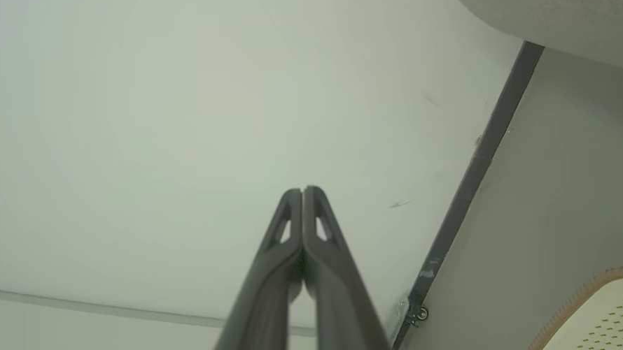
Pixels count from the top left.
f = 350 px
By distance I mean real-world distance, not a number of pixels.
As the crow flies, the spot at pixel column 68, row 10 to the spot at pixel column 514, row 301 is 105.3 cm.
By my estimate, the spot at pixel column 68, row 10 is 66.3 cm from the camera.
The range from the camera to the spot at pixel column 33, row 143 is 76.1 cm.
